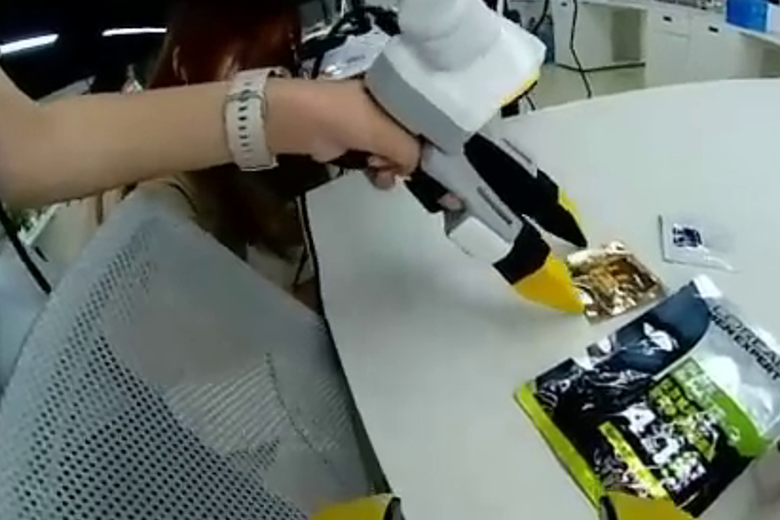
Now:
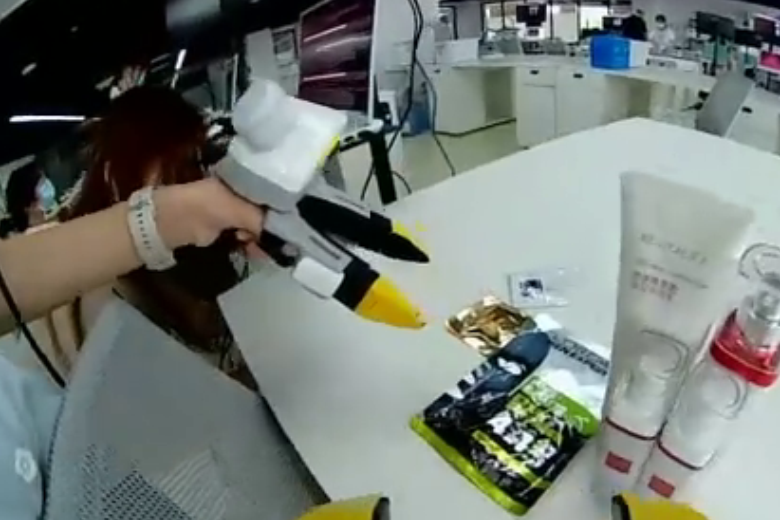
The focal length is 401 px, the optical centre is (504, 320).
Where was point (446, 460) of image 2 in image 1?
[557, 456]
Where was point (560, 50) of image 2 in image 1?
[692, 2]
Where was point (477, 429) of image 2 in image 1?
[607, 421]
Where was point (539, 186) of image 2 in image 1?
[689, 126]
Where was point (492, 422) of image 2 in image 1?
[628, 414]
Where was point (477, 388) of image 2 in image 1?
[612, 359]
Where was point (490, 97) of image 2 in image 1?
[618, 38]
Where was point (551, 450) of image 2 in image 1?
[699, 470]
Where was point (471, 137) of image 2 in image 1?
[597, 74]
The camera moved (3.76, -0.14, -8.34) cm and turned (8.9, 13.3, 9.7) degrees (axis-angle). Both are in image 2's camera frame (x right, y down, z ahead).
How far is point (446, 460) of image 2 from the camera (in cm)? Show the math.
Match in image 1: (557, 456)
Lens distortion: small
With the camera's turn undone = (557, 456) rotated by (-8.9, -13.3, -9.7) degrees = (493, 524)
Disparity in y = 524 - 460 = 64 px
Pixels from centre = 524 - 320 = 204 px
Depth = (focal length * move down - pixels from centre * move ahead) / disparity = (401 * (-0.14) - 204 * (-8.34)) / 64 = (-56.14 - (-1701.36)) / 64 = 1645.22 / 64 = 25.7 cm
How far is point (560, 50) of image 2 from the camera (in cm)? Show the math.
Match in image 1: (692, 2)
Lens distortion: too large to triangulate
Estimated depth ≈ 405.1 cm
